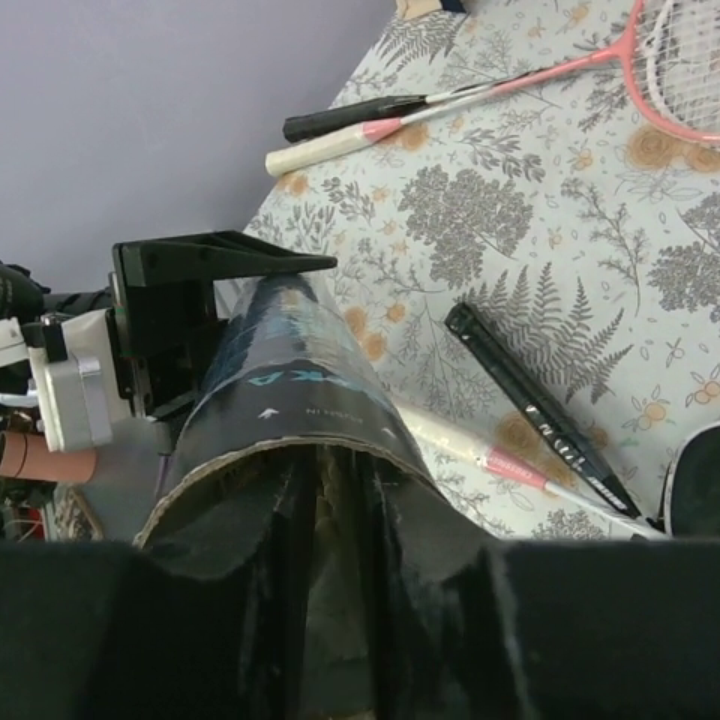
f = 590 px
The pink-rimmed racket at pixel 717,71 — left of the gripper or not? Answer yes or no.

no

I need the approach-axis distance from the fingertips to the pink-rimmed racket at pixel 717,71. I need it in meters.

Approx. 0.339 m.

